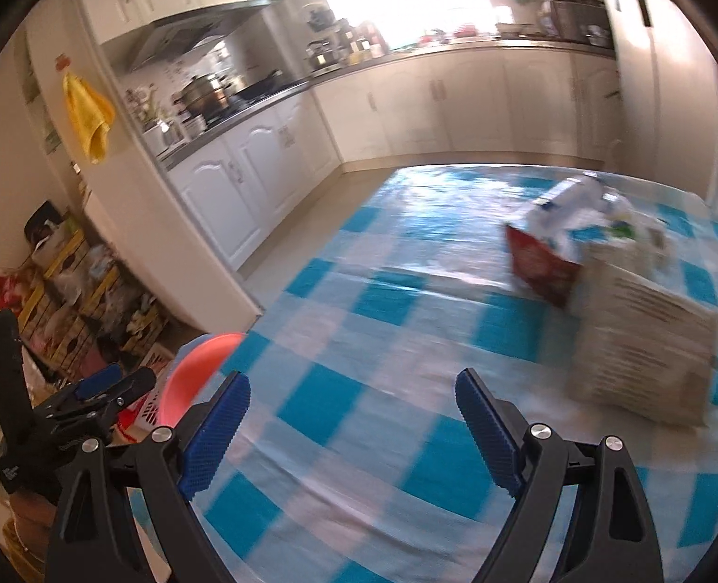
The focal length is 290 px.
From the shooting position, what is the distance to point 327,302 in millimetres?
291

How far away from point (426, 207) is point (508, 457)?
34.3 cm

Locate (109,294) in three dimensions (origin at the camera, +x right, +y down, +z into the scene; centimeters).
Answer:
(-119.1, 0.6, 99.5)

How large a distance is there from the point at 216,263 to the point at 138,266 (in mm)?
346

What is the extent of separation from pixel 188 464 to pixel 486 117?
5.908ft

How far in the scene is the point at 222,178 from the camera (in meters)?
1.27

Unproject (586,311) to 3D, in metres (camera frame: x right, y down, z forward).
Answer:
(0.166, 0.014, 0.161)

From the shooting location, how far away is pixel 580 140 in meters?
1.08

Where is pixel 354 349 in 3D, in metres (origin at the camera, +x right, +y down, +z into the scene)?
(-0.004, 0.049, 0.241)

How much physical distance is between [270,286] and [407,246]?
120.6 cm

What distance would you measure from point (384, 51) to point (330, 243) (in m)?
1.89

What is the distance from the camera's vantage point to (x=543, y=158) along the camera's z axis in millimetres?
1269

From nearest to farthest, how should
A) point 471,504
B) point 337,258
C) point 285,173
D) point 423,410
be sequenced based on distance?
point 471,504
point 423,410
point 337,258
point 285,173

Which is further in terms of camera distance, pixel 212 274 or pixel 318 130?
pixel 318 130

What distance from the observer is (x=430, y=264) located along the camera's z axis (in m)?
0.29

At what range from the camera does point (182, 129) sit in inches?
39.07

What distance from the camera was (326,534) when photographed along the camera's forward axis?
140 millimetres

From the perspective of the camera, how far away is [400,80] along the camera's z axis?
53.54 inches

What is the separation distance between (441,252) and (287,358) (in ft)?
0.62

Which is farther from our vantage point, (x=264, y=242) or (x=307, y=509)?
(x=264, y=242)

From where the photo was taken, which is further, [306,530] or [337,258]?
[337,258]

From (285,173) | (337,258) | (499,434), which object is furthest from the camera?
(285,173)

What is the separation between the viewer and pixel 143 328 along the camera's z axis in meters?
1.13
